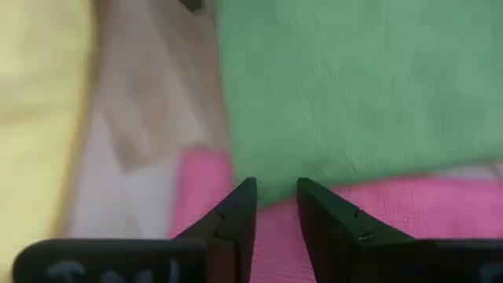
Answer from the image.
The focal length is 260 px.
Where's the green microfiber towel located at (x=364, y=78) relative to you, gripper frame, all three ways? 4.5 cm right / 4.2 cm up / 3.4 cm forward
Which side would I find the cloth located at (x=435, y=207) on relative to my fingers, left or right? right
